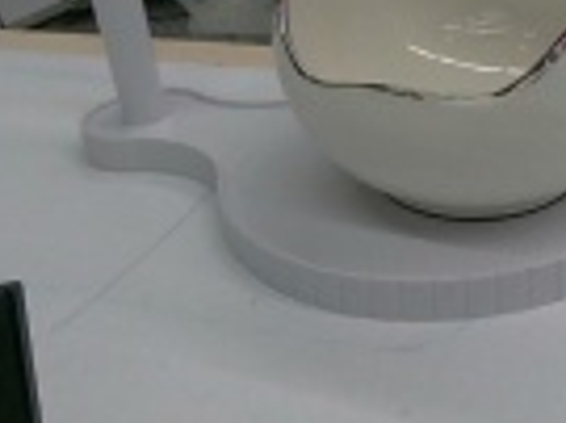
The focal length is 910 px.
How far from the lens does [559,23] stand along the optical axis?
1.072 feet

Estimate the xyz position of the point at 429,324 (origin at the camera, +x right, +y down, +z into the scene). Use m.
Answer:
(0.046, 0.035, 0.280)

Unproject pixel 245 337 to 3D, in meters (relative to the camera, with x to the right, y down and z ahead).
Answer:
(-0.011, 0.040, 0.288)

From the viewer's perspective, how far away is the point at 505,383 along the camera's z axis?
0.826 ft

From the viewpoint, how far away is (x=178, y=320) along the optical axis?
30.2 cm

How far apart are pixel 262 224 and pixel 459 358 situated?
0.090 metres

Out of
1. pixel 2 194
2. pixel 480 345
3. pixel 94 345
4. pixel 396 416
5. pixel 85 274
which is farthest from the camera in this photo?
pixel 2 194

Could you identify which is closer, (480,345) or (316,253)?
(480,345)

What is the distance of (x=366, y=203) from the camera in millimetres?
322

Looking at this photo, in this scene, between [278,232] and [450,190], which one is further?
[278,232]

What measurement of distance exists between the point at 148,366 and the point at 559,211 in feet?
0.471

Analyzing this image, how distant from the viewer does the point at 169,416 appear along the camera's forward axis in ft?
0.855

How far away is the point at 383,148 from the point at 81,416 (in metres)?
0.118

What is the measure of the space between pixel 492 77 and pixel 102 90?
232mm

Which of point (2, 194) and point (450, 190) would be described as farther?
point (2, 194)

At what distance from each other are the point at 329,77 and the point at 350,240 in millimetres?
58

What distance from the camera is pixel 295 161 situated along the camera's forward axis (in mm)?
357

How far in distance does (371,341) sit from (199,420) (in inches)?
2.27

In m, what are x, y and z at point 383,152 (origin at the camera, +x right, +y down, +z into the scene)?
(0.031, -0.017, 0.276)

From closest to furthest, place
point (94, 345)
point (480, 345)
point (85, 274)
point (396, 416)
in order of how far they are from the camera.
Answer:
point (396, 416) → point (480, 345) → point (94, 345) → point (85, 274)

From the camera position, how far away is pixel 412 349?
0.886 feet

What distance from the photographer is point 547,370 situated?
25.3cm

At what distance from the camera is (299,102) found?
0.290 m
